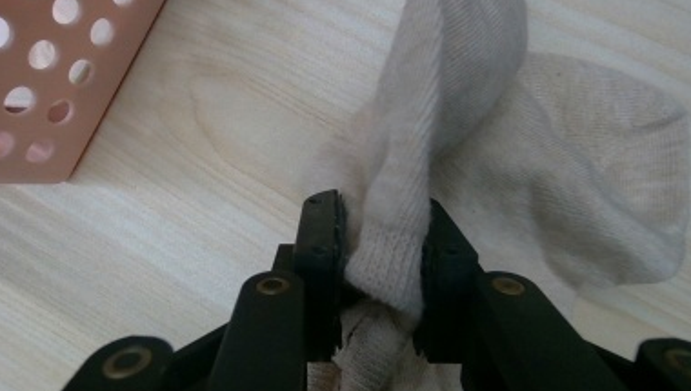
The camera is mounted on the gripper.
1. Between the sock located at (422,190) and the table located at (175,220), how much farther out is the latter?
67 millimeters.
2. What's the depth to pixel (273,215)?
146 millimeters.
3. What's the length of the vector from the table located at (175,220) to the sock located at (422,190)?
106 millimeters.
